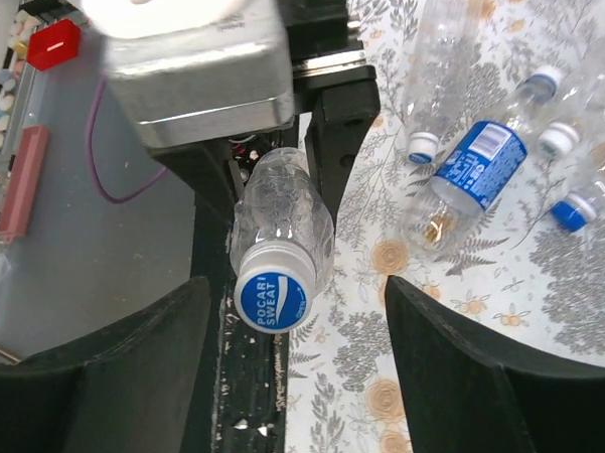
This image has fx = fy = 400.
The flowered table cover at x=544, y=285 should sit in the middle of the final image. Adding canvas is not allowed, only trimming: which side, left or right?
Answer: left
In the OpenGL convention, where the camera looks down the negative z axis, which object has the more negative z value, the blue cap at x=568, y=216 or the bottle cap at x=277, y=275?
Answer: the blue cap
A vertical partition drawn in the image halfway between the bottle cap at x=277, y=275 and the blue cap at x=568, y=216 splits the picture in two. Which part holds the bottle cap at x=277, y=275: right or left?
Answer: left
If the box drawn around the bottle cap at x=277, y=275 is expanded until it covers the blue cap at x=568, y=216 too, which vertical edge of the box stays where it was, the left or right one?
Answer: left
